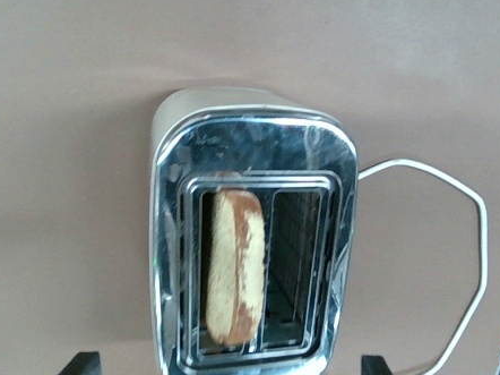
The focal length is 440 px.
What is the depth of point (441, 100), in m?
0.52
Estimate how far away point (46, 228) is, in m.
0.46
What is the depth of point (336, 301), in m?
0.36
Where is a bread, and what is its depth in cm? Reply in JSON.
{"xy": [234, 288], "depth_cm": 27.1}
